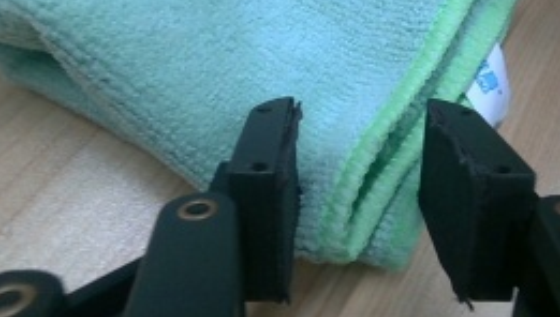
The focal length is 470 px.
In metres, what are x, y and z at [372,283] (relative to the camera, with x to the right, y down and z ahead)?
(0.024, 0.032, 0.117)

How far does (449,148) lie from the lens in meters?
0.078

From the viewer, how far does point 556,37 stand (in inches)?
6.33

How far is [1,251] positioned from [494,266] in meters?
0.102

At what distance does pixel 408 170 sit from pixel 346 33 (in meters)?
0.036

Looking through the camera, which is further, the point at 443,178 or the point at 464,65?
the point at 464,65

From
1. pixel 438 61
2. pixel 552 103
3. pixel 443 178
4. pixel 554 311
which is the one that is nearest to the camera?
pixel 554 311

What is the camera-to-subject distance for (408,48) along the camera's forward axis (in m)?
0.105

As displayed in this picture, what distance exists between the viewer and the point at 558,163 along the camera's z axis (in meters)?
0.139

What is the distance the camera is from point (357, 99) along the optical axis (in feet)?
0.335

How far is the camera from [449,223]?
0.078 meters

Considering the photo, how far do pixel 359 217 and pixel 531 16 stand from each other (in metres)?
0.122

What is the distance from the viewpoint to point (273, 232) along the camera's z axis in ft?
0.246

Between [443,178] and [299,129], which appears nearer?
[443,178]

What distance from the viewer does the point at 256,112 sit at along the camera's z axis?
0.094 metres

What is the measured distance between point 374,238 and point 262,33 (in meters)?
0.053

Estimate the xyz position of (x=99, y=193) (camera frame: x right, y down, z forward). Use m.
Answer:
(-0.043, 0.008, 0.117)

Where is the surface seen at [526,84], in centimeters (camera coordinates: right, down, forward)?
(8.4, -2.5, 15.0)

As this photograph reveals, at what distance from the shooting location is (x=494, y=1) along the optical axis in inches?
4.78

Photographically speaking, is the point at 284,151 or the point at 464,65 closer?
the point at 284,151

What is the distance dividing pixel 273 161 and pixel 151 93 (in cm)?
3.7

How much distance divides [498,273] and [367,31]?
6.3 centimetres

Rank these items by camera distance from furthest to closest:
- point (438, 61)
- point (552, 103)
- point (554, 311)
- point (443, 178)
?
point (552, 103) → point (438, 61) → point (443, 178) → point (554, 311)
